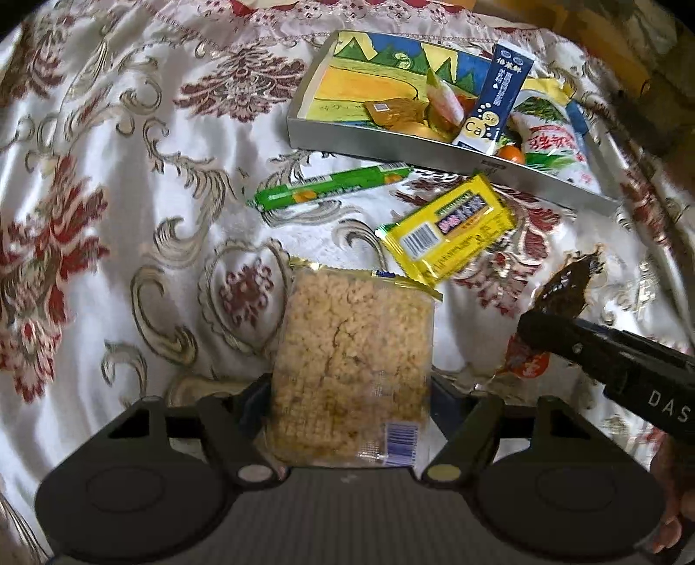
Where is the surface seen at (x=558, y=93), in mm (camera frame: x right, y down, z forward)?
(315, -315, 333)

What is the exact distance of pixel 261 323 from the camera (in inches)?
6.74

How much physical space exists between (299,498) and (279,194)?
21.4cm

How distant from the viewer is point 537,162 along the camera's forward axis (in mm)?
274

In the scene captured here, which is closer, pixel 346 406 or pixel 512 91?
pixel 346 406

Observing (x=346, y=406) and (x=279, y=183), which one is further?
(x=279, y=183)

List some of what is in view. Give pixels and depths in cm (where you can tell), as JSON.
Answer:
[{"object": "brown snack packet", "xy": [568, 282]}, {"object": "rice-crisp packet", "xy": [352, 364], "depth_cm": 13.6}]

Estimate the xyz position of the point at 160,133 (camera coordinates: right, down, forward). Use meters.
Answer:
(-0.184, -0.163, 0.241)

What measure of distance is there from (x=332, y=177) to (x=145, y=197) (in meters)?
0.15

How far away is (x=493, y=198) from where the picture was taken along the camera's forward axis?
236mm

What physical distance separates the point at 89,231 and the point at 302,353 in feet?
0.51

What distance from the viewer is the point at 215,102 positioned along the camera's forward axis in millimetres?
276

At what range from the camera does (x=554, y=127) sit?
0.870 ft

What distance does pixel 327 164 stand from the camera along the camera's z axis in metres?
0.27

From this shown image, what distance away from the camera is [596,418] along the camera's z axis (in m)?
0.18

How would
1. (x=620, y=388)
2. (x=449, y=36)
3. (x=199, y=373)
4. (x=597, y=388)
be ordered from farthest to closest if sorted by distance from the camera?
(x=449, y=36), (x=597, y=388), (x=199, y=373), (x=620, y=388)

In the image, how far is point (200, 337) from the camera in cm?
17.3

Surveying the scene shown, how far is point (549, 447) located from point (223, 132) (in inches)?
12.47
